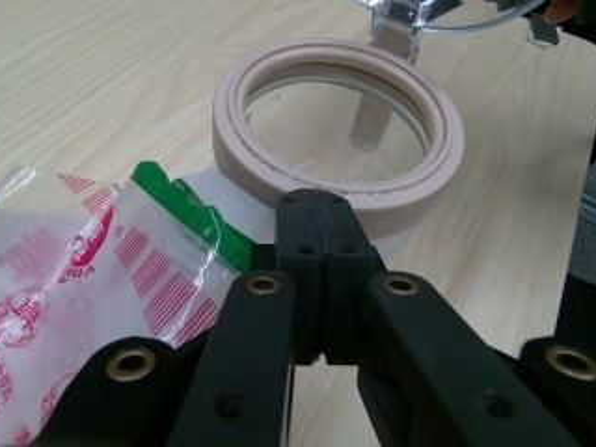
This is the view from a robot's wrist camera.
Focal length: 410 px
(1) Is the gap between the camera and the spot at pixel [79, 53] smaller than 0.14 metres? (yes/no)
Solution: No.
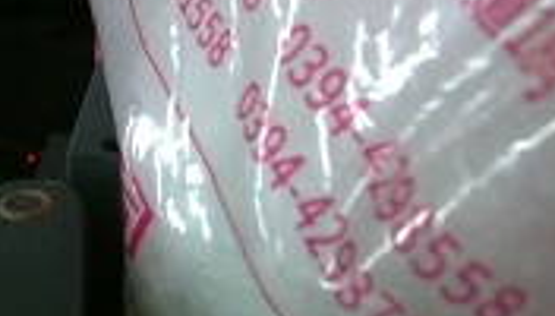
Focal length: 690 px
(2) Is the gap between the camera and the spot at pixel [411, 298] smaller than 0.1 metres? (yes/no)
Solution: Yes.
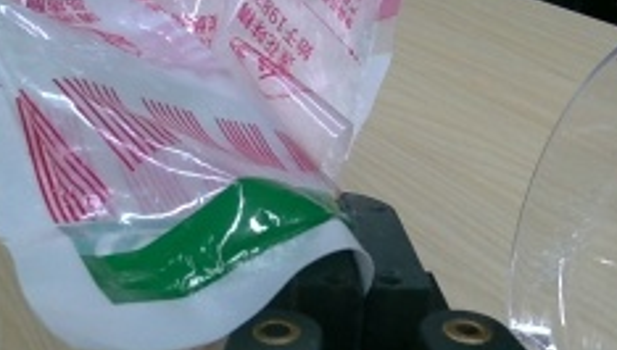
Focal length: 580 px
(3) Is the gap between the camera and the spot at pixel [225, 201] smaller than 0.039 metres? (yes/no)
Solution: No.
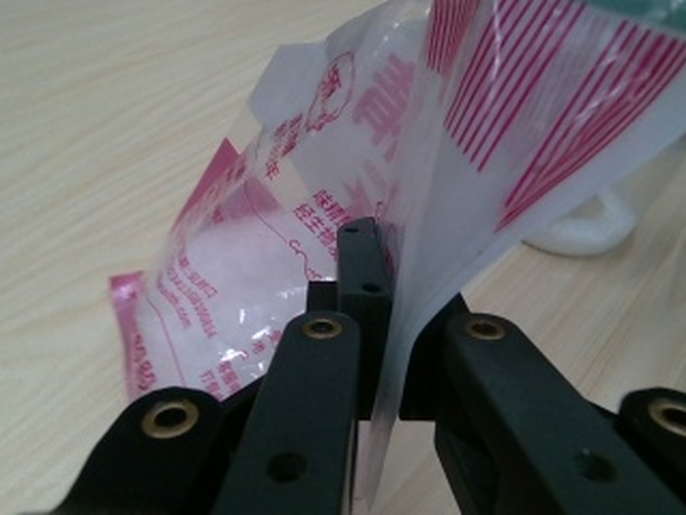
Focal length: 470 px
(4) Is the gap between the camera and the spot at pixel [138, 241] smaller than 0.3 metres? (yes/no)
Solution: Yes.
